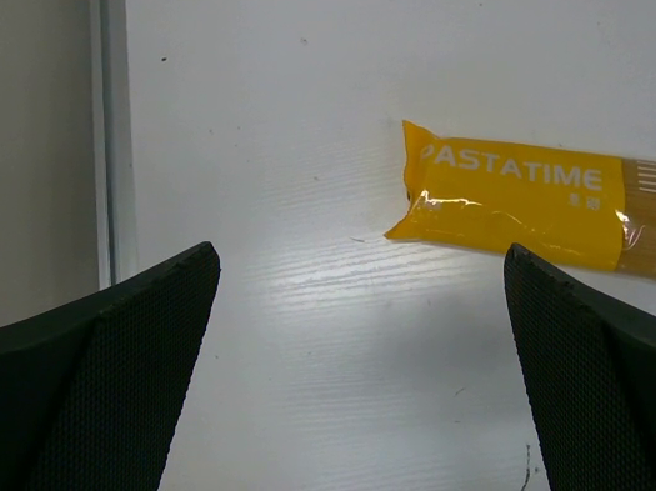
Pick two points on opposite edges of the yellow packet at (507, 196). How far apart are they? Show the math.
True span ~ 14.2 cm
Edge pixels: (405, 181), (617, 214)
Span in the image = sqrt((617 - 405)**2 + (214 - 181)**2) = 215 px
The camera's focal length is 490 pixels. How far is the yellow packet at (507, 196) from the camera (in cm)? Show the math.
Distance from the camera = focal length * true span / span in the image = 490 * 14.2 / 215 = 32.4 cm
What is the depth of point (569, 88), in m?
0.369
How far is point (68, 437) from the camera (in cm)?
8.0
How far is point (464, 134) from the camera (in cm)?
37.0
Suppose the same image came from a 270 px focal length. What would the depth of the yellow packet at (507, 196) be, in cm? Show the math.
Distance from the camera = focal length * true span / span in the image = 270 * 14.2 / 215 = 17.8 cm
